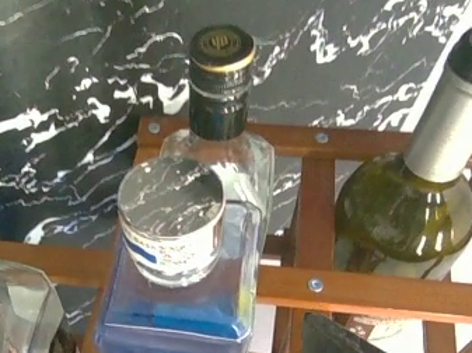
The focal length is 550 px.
[request] Which way do you shift the gripper sideways to widen the gap between it and the green wine bottle at 405,208?
[reply] Left.
[request] Would a 20 centimeters advance along the gripper axis leave the fingertips short of the level of the green wine bottle at 405,208?
[reply] No.
